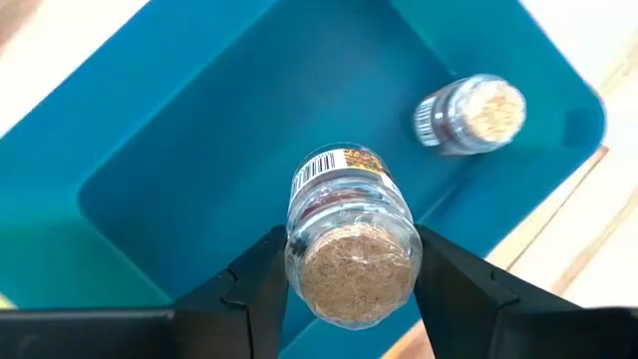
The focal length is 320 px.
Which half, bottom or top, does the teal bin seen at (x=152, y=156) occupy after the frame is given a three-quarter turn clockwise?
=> bottom
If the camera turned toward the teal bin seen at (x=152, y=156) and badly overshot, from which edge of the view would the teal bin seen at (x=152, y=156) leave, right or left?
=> right
